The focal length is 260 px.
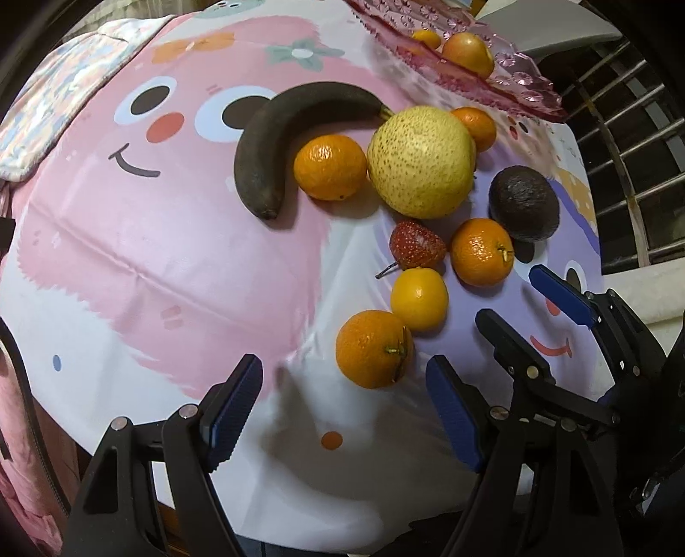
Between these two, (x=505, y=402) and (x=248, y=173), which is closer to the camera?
(x=248, y=173)

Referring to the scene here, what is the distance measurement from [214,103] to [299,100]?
0.080m

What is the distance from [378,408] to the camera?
14.3 cm

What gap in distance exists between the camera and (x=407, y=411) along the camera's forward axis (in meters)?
0.146

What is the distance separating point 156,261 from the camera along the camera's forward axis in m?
0.130

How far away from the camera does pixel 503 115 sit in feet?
0.719

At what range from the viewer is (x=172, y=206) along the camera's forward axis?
0.447ft

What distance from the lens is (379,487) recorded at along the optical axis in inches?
5.32

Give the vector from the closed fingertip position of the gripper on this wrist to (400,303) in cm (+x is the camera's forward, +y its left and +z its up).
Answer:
(0.2, -3.1, 2.8)

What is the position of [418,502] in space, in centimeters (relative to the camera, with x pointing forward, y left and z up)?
(13.8, -5.5, -15.1)

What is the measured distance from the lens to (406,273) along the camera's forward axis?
136mm

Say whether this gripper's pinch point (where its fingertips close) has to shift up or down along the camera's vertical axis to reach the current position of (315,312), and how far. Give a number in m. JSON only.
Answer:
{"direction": "up", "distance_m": 0.023}

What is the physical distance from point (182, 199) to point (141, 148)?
0.074 meters

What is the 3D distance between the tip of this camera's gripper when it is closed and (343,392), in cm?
2.5

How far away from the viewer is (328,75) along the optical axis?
0.175 m

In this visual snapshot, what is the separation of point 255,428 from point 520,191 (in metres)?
0.221

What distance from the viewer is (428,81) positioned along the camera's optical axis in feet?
0.655

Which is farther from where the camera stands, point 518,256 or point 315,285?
point 518,256

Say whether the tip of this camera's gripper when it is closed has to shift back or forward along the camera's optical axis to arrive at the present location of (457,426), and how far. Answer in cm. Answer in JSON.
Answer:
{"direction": "back", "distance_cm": 5.3}

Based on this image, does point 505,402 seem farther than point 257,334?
Yes

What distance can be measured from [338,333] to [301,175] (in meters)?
0.088

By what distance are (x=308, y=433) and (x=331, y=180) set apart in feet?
0.454

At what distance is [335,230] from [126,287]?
0.451 feet

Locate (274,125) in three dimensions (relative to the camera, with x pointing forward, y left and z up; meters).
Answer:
(0.129, 0.039, 0.096)

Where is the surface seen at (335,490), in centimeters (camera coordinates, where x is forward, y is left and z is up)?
(13.0, 0.3, -12.4)
